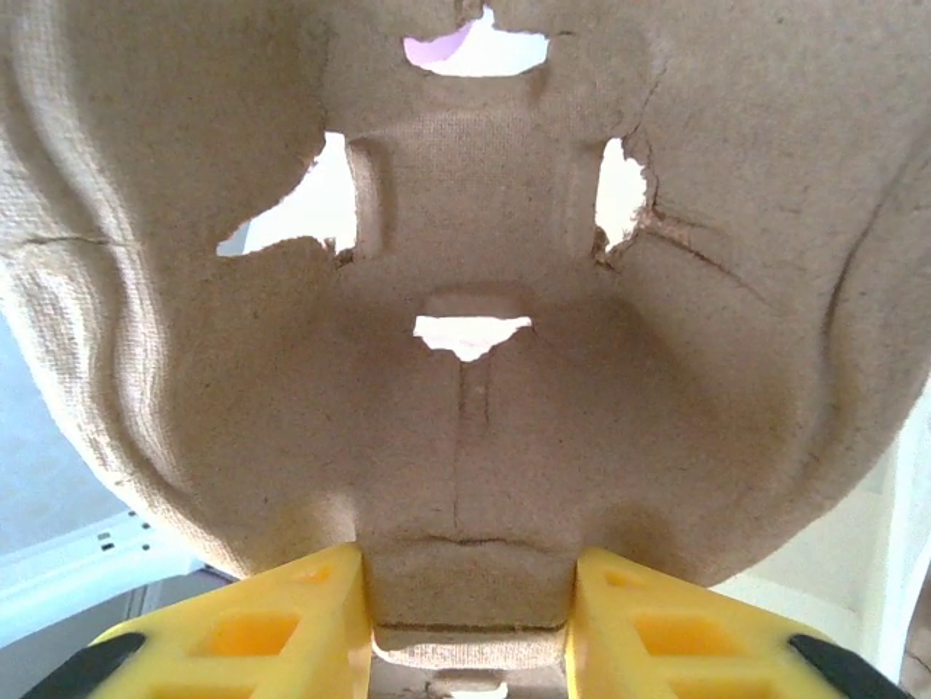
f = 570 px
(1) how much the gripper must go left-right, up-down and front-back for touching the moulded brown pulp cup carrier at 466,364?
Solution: Left: 0.1 cm, up: 2.7 cm, forward: 2.3 cm.
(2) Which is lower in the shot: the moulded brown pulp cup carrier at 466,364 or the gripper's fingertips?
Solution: The gripper's fingertips.
